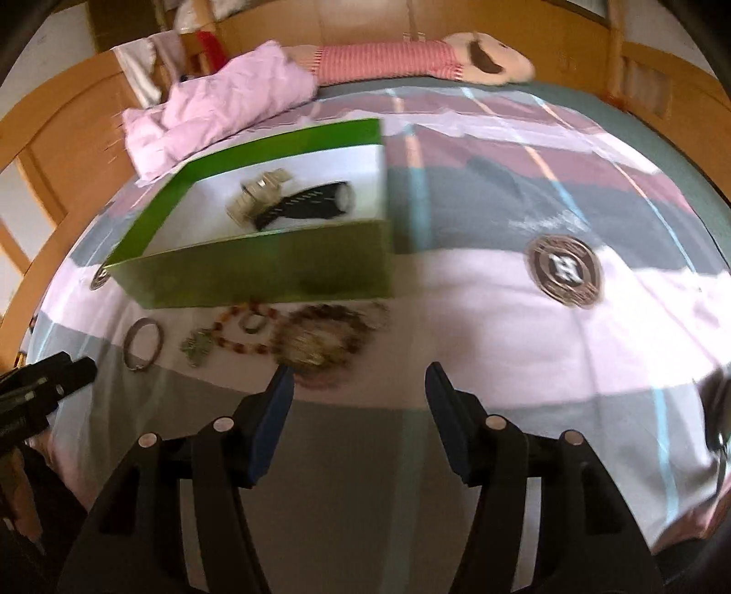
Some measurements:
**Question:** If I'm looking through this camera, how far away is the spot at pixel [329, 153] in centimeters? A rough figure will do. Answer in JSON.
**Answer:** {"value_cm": 30}

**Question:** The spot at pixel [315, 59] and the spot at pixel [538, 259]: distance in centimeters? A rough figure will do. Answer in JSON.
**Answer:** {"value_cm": 101}

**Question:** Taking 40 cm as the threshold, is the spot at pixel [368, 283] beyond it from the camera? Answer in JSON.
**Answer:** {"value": false}

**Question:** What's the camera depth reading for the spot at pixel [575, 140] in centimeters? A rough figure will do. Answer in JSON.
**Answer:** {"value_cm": 36}

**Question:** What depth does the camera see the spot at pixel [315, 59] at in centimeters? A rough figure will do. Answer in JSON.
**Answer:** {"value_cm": 72}

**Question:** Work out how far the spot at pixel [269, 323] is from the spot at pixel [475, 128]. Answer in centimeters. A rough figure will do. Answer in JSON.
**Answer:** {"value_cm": 45}

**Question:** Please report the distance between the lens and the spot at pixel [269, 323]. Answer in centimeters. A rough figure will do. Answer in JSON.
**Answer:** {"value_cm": 21}

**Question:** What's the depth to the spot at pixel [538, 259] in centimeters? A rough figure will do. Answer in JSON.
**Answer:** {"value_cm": 21}

